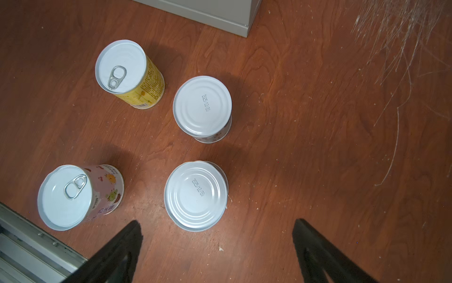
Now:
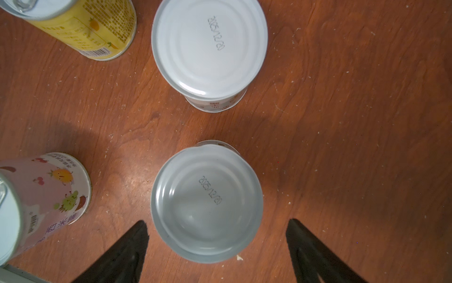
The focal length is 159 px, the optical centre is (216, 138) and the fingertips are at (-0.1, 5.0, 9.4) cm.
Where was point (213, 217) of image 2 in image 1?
[198, 203]
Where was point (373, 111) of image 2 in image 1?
[313, 147]
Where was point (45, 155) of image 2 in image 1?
[101, 165]
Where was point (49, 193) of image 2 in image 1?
[104, 187]
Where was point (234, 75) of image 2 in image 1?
[214, 123]
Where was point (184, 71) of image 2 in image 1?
[188, 121]
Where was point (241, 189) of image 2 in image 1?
[215, 187]
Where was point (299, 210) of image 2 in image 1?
[264, 214]
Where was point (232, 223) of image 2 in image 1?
[209, 207]
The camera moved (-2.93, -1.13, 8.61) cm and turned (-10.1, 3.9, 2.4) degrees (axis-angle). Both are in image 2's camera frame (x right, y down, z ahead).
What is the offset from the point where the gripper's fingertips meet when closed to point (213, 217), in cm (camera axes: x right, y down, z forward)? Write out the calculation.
In image 1: (198, 203)
Lens distortion: small
Without the rotation = (198, 203) rotated by (10.1, -3.9, -2.4) degrees = (190, 173)
Shift in y = 173 − 217 = -44 px
Pixels from centre = 173 − 138 = 35 px
Depth = (focal length × move down − pixels from centre × move ahead) / shift = (159 × (-1.13) − 35 × 8.61) / (-44) = (-179.67 − 301.35) / (-44) = -481.02 / (-44) = 10.9 cm
Right of the camera ≈ -0.2 cm
Down from the camera ≈ 5.1 cm
Offset = (right, down, depth) − fingertips = (-0.2, 5.1, 10.9) − (-0.1, 5.0, 9.4) = (-0.1, 0.1, 1.5) cm
Is that point where the fingertips would close? maybe
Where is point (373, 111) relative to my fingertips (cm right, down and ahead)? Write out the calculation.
In image 1: (313, 147)
Lens distortion: small
Without the rotation = (313, 147) rotated by (10.1, -3.9, -2.4) degrees = (299, 115)
Shift in x = 299 − 373 = -74 px
Pixels from centre = 299 − 216 = 83 px
Depth = (focal length × move right − pixels from centre × move ahead) / shift = (159 × (-2.93) − 83 × 8.61) / (-74) = (-465.87 − 714.63) / (-74) = -1180.5 / (-74) = 16.0 cm
Right of the camera ≈ 15.8 cm
Down from the camera ≈ -2.5 cm
Offset = (right, down, depth) − fingertips = (15.8, -2.5, 16.0) − (-0.1, 5.0, 9.4) = (15.9, -7.5, 6.6) cm
Is that point where the fingertips would close? no
